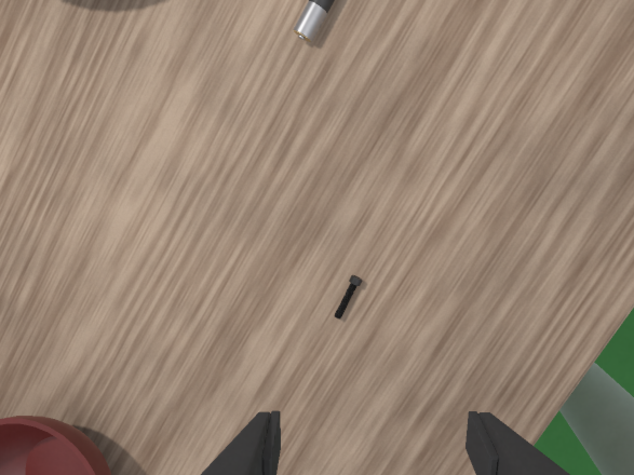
Looking at the fingertips, which is closer: the bowl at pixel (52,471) or the bolt? -> bolt
Tell me if the tool tip is pointed at pixel (258,203) with no more than 2 cm of miss. -> No
what is distance of pixel (258,203) to the camera
Give it in cm. -> 26.2
Figure out if the end effector must move up or down in its own image frame to point at pixel (369,239). -> up
How far away along the pointing direction is pixel (369,239) from the gripper fingertips? Give it in cm. -> 14.6
